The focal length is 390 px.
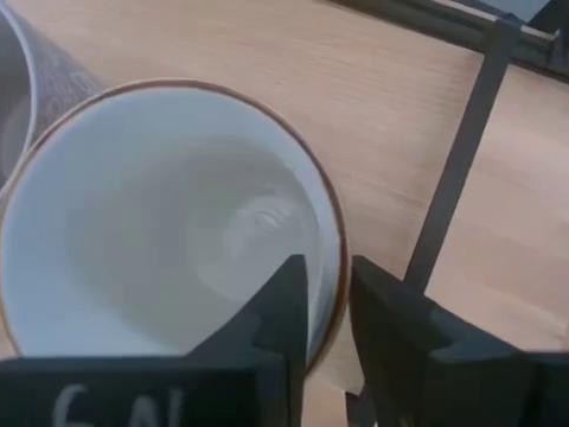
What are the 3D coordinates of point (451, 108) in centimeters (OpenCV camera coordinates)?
(8.7, -5.5, 19.7)

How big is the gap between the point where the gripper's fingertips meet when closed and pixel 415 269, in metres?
0.079

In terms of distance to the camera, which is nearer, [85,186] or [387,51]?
[85,186]

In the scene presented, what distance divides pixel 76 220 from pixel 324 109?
13.7 cm

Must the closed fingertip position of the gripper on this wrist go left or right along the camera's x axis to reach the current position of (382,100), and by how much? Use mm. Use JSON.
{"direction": "right", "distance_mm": 39}

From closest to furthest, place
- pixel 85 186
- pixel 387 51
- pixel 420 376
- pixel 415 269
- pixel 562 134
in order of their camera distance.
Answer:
pixel 420 376 → pixel 85 186 → pixel 415 269 → pixel 387 51 → pixel 562 134

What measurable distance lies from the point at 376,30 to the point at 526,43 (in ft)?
0.694

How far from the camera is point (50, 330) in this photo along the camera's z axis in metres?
0.107

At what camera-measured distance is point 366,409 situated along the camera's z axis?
171 millimetres

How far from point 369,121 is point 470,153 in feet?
0.179

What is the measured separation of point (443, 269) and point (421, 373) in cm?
30.3

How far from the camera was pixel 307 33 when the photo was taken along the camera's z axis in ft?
0.689

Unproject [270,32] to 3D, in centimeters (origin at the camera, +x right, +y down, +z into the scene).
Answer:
(-0.8, -10.0, 21.3)

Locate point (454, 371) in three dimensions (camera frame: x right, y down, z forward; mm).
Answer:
(23, 22, 52)

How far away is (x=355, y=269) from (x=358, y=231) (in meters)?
0.109

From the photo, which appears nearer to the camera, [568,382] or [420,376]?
[568,382]

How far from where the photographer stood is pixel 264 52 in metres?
0.213

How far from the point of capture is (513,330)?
0.328m

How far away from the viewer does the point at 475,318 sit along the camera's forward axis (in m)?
0.332

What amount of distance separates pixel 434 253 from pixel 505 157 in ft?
0.726

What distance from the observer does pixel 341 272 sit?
0.307ft

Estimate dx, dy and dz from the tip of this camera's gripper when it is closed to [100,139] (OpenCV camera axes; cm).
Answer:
(-6.5, -4.0, 0.1)

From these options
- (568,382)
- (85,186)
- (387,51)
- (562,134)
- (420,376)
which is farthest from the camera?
(562,134)

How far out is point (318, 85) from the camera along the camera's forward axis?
8.20 inches

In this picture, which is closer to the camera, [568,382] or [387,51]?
[568,382]

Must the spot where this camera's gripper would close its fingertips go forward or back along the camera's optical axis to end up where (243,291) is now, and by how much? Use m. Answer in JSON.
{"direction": "forward", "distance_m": 0.061}

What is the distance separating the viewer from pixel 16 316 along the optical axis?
100 millimetres
